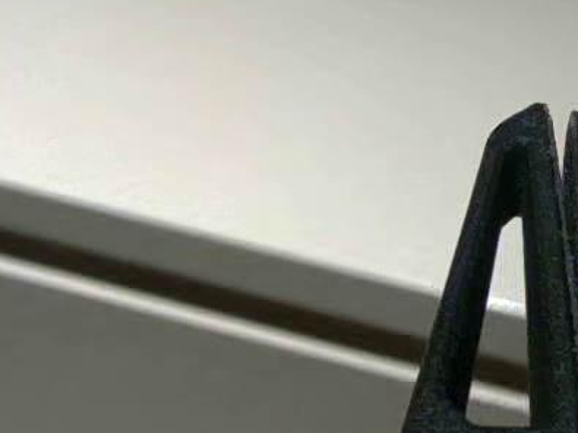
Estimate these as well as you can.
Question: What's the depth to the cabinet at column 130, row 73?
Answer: It's 12.5 in away.

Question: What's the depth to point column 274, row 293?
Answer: It's 11.5 in away.

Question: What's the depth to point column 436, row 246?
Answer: It's 10.4 in away.

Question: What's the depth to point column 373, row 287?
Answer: It's 10.5 in away.

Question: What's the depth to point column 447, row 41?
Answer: It's 12.2 in away.

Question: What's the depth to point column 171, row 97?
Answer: It's 12.2 in away.

